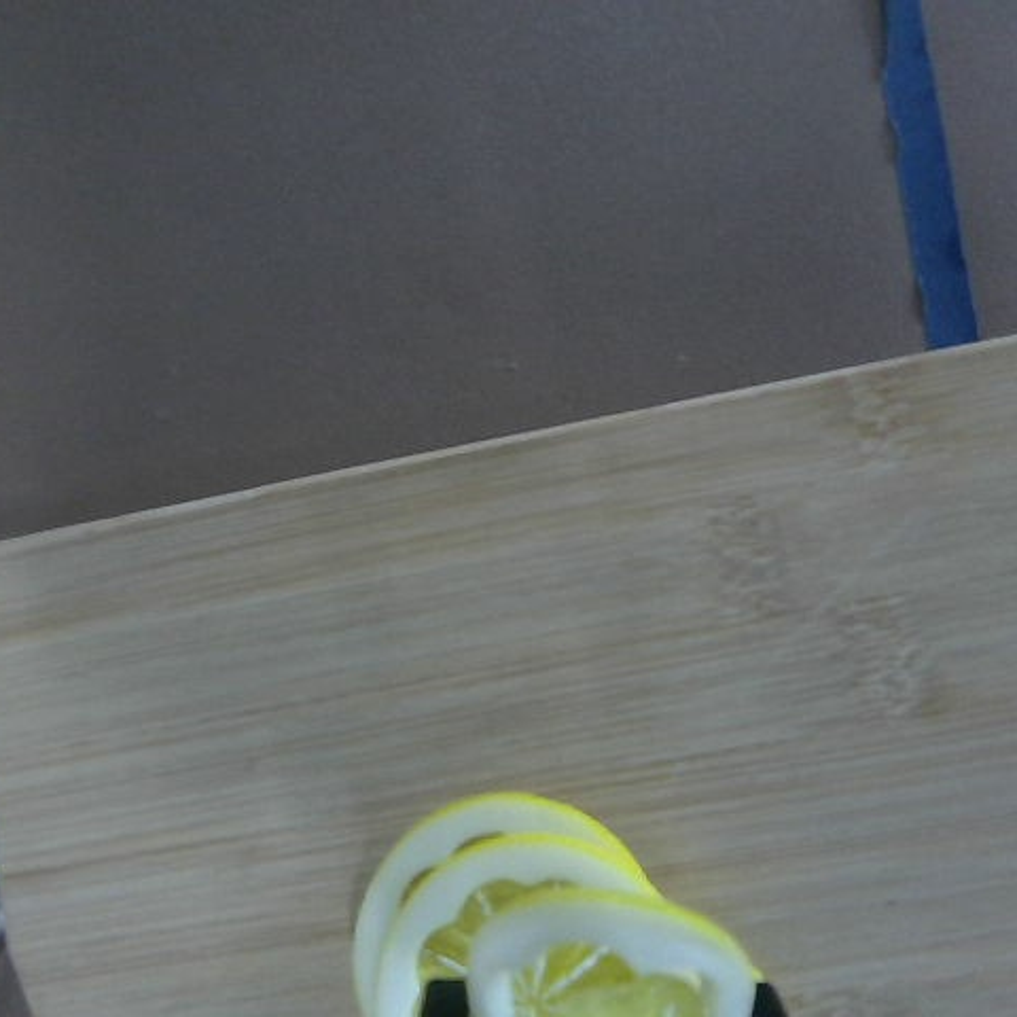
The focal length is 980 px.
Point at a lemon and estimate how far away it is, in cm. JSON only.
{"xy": [568, 952], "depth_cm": 14.0}
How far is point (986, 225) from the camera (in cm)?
21.0
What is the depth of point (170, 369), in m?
0.224
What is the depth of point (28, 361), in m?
0.225
